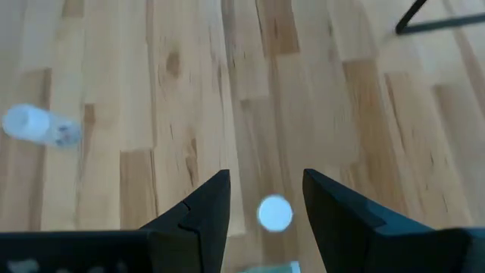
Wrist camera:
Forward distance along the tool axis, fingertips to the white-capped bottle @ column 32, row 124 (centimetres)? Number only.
12
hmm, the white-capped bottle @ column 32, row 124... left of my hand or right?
left
